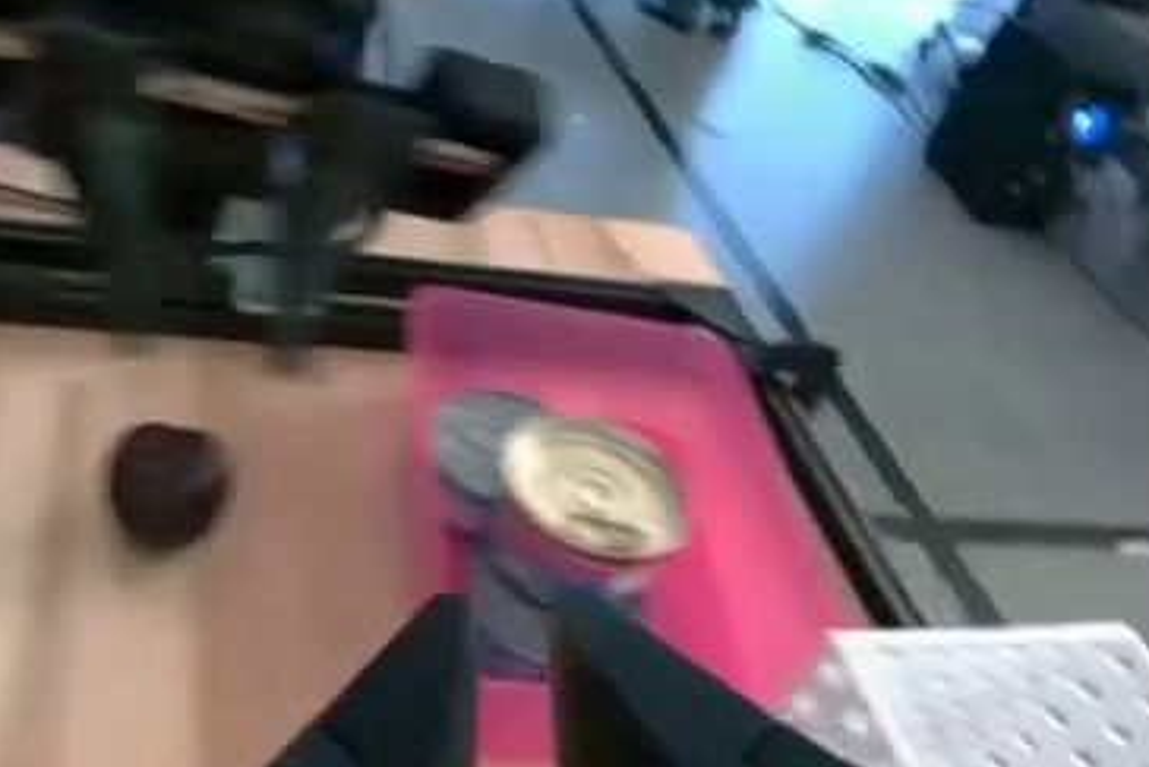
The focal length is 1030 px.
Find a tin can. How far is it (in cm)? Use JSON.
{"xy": [588, 522], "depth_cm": 43.7}
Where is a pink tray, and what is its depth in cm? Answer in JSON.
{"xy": [743, 594], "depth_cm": 52.6}
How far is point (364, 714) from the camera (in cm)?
7.6
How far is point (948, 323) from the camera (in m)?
2.706
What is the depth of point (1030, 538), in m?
2.103
